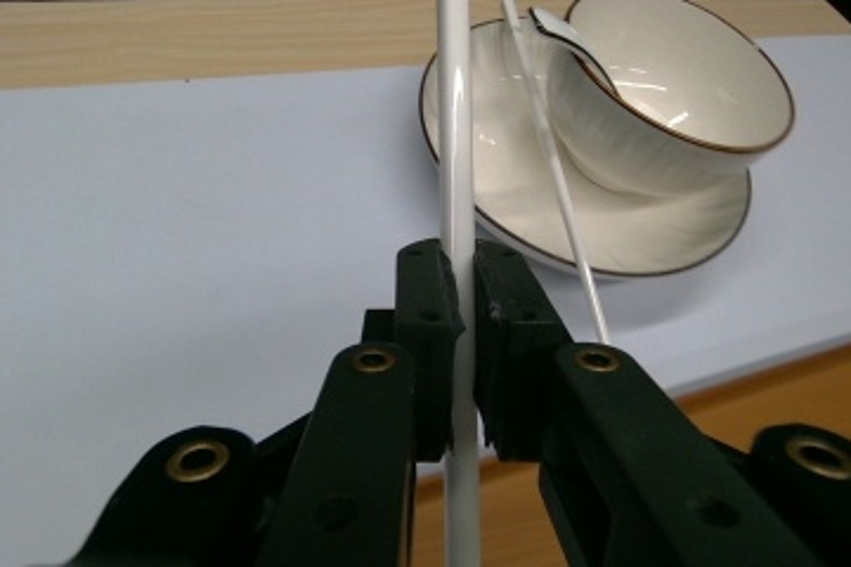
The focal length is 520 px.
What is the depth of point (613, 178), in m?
0.249
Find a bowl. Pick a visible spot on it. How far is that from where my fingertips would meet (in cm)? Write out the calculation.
Where the fingertips would meet: pixel (466, 292), depth ≈ 11.2 cm
Bowl: pixel (663, 138), depth ≈ 21.3 cm
Ahead = object depth - fingertip depth = 21.3 - 11.2 = 10.1 cm
Right of the fingertips ≈ 9.1 cm
Down from the fingertips ≈ -6.3 cm
Distance = sqrt(ahead^2 + right^2 + down^2) = sqrt(10.1^2 + 9.1^2 + (-6.3)^2) = 15.0 cm
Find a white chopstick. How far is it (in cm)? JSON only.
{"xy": [573, 232], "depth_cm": 22.6}
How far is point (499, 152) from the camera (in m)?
0.281
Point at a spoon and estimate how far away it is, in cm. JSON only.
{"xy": [554, 29], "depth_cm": 20.3}
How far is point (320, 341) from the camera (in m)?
0.215
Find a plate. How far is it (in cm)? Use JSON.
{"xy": [651, 237], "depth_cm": 26.9}
